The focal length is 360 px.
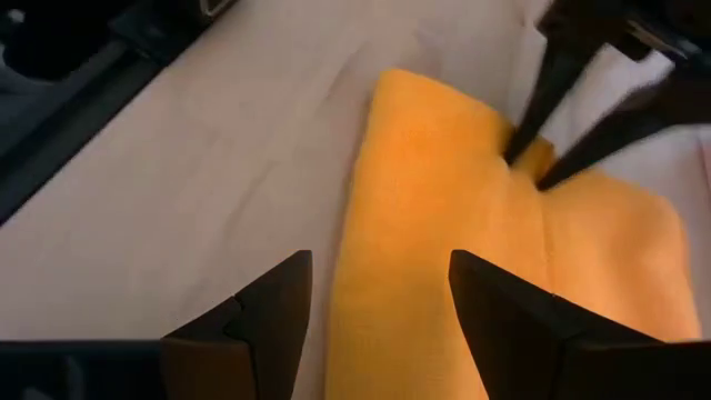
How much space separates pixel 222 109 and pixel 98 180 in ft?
0.166

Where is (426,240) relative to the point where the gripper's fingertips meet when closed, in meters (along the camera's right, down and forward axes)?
(0.020, -0.003, 0.040)

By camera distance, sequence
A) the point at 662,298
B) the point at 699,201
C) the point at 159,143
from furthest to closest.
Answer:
the point at 699,201 → the point at 662,298 → the point at 159,143

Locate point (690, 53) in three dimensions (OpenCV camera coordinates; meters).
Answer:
(0.141, -0.062, 0.150)

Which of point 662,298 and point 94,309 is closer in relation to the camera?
point 94,309

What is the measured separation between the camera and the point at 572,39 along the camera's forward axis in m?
0.161

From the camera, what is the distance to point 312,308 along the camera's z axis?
128 millimetres

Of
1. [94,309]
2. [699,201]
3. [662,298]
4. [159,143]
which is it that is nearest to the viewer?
[94,309]

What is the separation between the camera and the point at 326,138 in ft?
0.516

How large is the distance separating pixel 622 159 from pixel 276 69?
0.767 ft

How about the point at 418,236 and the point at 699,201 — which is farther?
the point at 699,201

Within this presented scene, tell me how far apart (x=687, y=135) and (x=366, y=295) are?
323 mm

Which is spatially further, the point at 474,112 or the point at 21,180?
the point at 474,112

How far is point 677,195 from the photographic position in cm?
25.2

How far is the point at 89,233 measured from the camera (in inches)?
4.36

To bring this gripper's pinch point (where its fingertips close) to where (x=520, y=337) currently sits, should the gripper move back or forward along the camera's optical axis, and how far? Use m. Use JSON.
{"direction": "back", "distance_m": 0.038}

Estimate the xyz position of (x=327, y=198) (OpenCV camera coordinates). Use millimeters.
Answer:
(-10, -1, 147)

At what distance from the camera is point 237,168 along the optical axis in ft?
0.449

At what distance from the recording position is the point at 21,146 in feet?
0.369

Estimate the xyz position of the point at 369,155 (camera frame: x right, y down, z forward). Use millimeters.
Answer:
(7, -20, 157)

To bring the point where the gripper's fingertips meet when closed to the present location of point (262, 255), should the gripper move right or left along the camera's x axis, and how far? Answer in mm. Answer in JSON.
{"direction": "left", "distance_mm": 43}

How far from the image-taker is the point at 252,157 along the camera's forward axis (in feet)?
0.462

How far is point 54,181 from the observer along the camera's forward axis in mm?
112

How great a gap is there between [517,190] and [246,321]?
0.160 meters

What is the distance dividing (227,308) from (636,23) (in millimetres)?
191

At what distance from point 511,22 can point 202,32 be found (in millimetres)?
209

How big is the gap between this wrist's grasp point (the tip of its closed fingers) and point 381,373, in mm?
43
